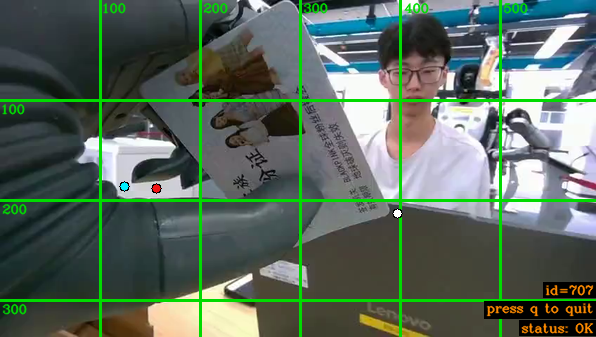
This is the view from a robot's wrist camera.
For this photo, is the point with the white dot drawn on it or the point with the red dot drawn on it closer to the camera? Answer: The point with the white dot drawn on it
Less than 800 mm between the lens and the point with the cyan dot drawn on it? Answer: Yes
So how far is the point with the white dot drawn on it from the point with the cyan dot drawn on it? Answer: 546 mm
